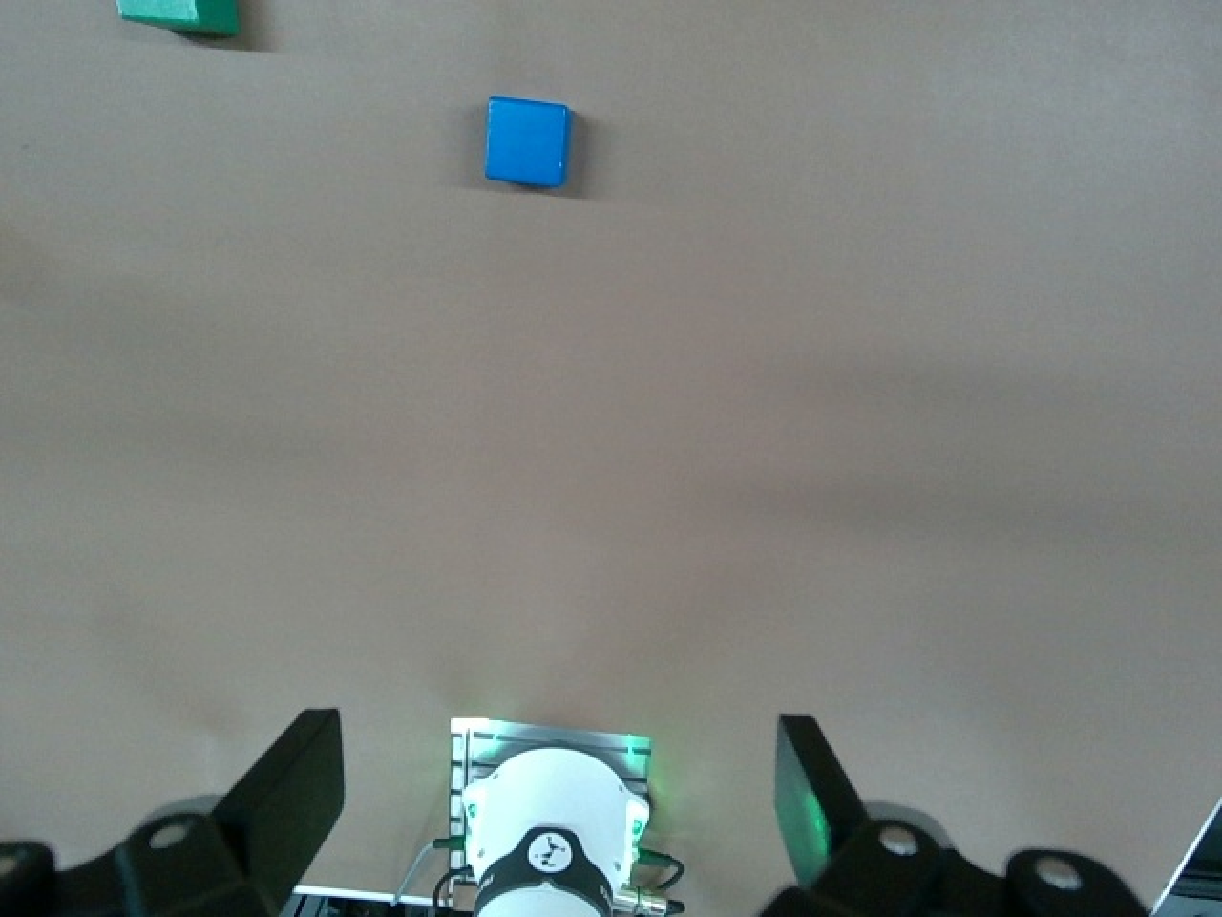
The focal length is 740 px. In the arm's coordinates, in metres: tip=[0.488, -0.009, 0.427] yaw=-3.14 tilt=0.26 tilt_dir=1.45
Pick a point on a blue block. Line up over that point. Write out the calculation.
Blue block: at (527, 132)
Going straight down, the gripper lands at: (613, 331)
Gap right in the image ≈ -0.053 m
Gap up in the image ≈ 0.139 m
Image right, in the arm's axes = (cos(yaw), sin(yaw)) = (cos(-3.14), sin(-3.14)) = (-1.000, -0.002)
Image up, in the arm's axes = (-sin(yaw), cos(yaw)) = (0.002, -1.000)
Move = gap right * image right + gap up * image up = -0.053 * (-1.000, -0.002) + 0.139 * (0.002, -1.000) = (0.053, -0.139) m
Target = tip + move = (0.488, -0.009) + (0.053, -0.139) = (0.541, -0.148) m
Length of the move = sqrt(0.053^2 + (-0.139)^2) = 0.149 m
Already lined up (within 0.02 m)? 0.149 >= 0.02, so no
